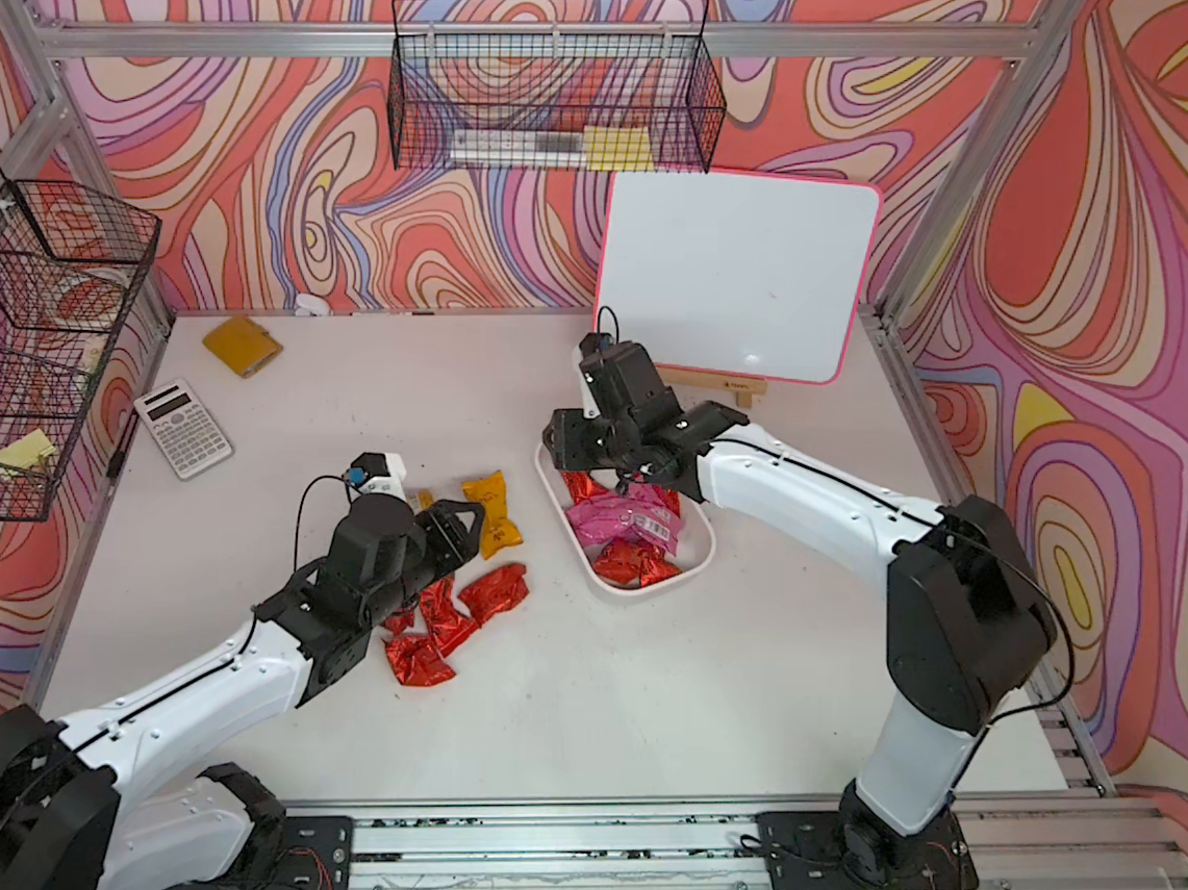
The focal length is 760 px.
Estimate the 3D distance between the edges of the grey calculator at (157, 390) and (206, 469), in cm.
15.6
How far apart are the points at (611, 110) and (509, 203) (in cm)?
19.4
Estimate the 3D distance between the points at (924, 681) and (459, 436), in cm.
67.6
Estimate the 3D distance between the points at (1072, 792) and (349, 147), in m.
1.128
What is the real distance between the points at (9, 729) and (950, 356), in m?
1.182
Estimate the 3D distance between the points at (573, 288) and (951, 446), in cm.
60.5
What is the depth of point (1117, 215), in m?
0.812
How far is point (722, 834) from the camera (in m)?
0.782
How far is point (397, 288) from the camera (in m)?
1.233
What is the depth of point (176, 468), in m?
1.026
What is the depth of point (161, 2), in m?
0.892
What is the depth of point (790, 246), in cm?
104.2
